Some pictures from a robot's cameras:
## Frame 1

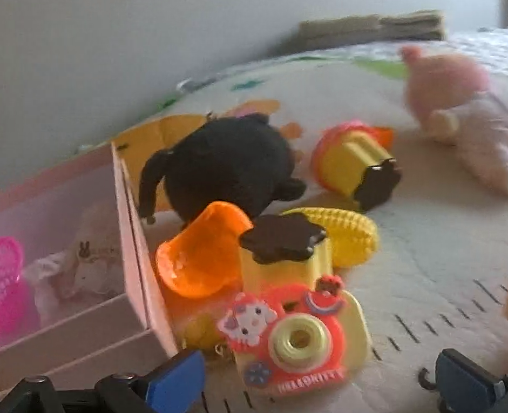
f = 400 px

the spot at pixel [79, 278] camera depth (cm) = 20.4
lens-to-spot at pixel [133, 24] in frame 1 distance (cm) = 93.3
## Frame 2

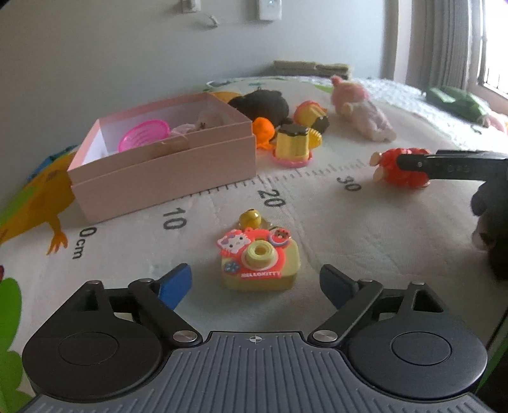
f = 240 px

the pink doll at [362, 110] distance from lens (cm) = 37.2
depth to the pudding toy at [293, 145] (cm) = 28.5
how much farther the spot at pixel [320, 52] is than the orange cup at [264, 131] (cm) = 85.6
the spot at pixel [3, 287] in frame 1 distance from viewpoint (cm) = 22.6
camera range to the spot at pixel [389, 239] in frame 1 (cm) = 22.8
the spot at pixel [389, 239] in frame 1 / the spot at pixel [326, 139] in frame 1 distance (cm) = 8.5
